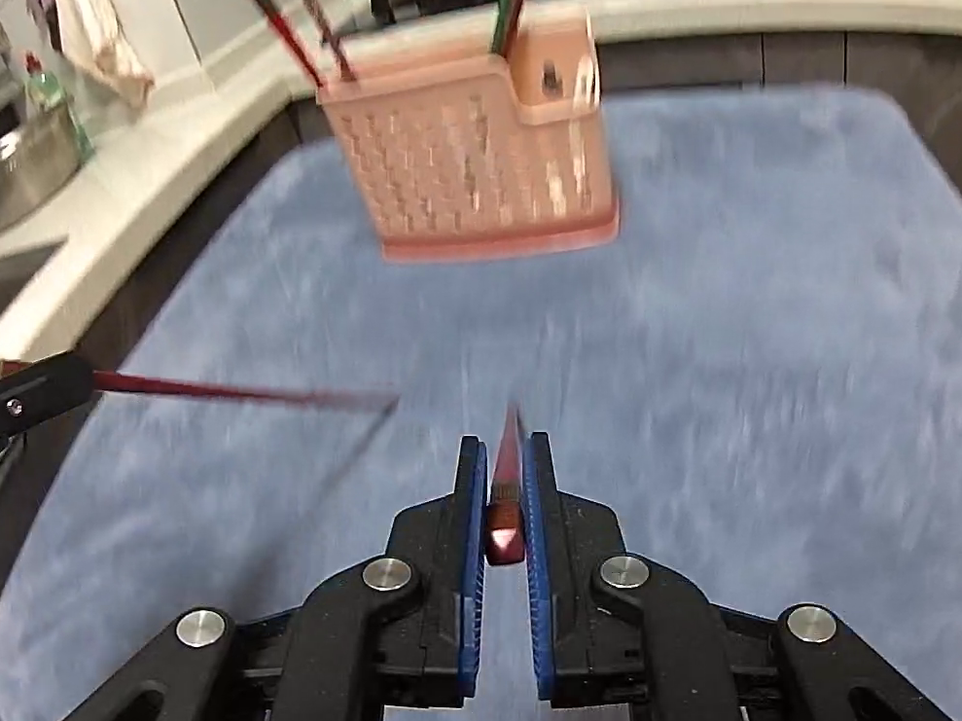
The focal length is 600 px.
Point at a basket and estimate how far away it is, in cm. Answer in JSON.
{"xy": [473, 156], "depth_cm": 39.0}
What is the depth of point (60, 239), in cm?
56.7
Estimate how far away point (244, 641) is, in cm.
6.1
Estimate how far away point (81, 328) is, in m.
0.471
